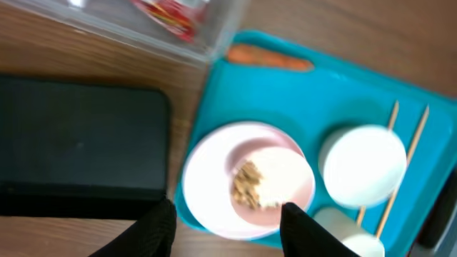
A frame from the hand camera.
(1) gripper axis vs the red wrapper at [168, 13]: inside 5 centimetres?
Solution: no
(2) Horizontally speaking, is the pink plate at [211, 196] right of the tool tip?
Solution: no
(3) What advance is still needed to bring the fingertips level with the pink plate at [211, 196] (centimeters)? Roughly is fine. Just the number.
Solution: 20
